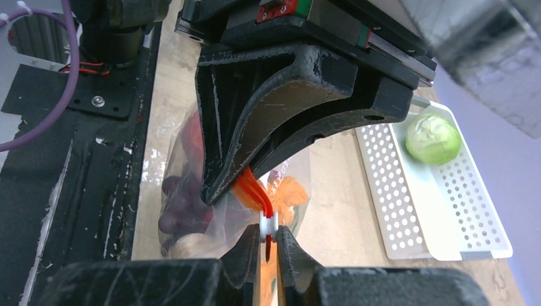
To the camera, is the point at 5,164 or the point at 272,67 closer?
the point at 272,67

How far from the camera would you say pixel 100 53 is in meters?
0.356

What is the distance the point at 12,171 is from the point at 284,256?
316mm

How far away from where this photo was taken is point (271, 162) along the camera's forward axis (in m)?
0.152

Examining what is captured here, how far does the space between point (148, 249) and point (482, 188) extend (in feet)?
1.801

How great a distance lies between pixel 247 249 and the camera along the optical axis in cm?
10.1

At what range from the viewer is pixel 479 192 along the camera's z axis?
516mm

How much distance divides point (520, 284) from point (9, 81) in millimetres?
894

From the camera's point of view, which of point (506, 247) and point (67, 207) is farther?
point (506, 247)

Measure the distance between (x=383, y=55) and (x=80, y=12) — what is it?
326 mm

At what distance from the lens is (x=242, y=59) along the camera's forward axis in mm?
116

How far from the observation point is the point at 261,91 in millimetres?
104

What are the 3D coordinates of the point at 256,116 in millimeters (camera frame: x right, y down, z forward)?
(-6, -14, 116)

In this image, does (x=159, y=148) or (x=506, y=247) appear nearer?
(x=159, y=148)

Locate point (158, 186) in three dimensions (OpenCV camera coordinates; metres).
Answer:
(-0.133, 0.040, 0.347)

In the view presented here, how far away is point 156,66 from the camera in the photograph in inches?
16.62

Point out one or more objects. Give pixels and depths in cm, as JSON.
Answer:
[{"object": "white slider", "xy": [269, 224], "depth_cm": 13.9}]

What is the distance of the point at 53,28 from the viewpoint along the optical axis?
373 millimetres
